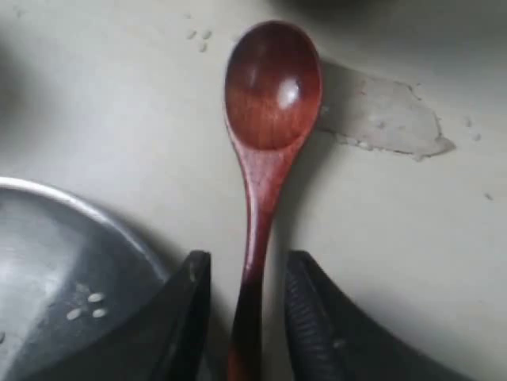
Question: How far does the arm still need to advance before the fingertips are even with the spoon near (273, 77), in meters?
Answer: 0.055

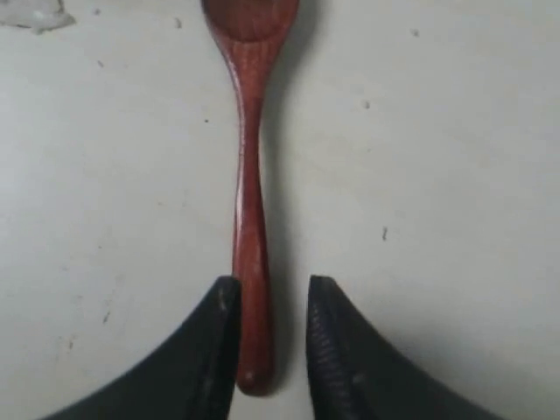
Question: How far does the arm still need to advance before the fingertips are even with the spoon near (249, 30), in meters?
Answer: 0.075

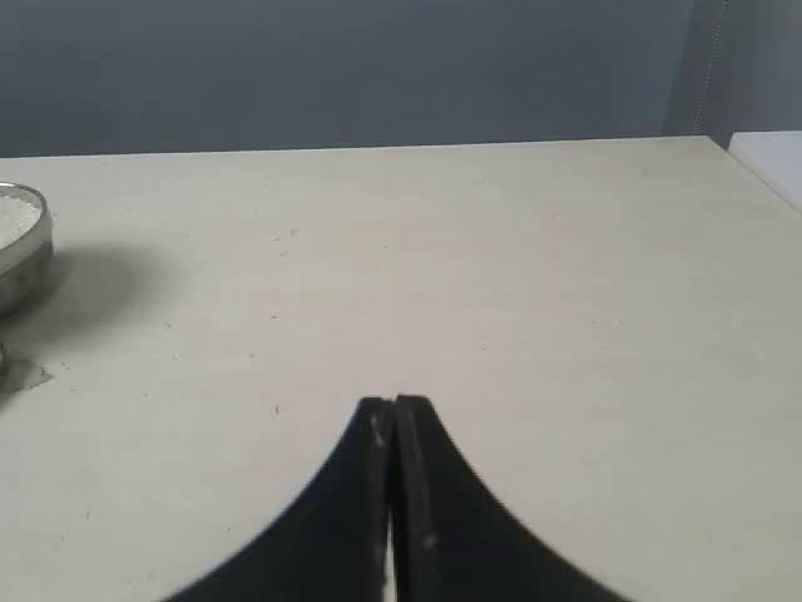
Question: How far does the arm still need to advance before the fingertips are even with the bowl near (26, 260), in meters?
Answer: 0.288

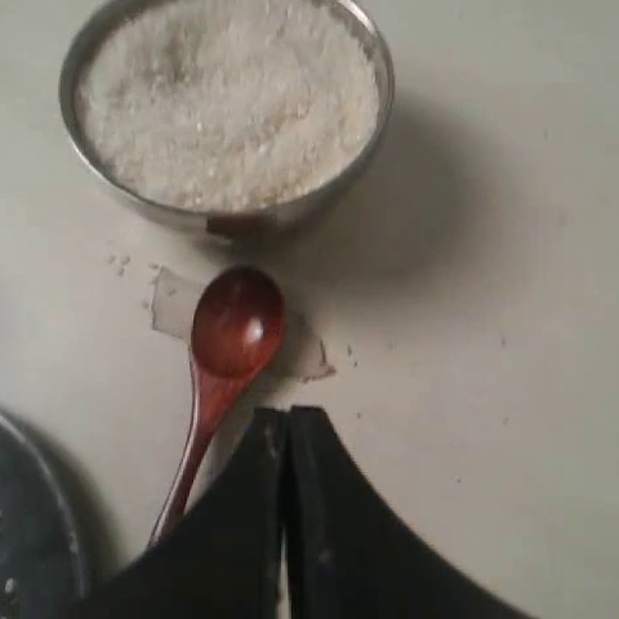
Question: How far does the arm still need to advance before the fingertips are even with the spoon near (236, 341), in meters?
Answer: 0.146

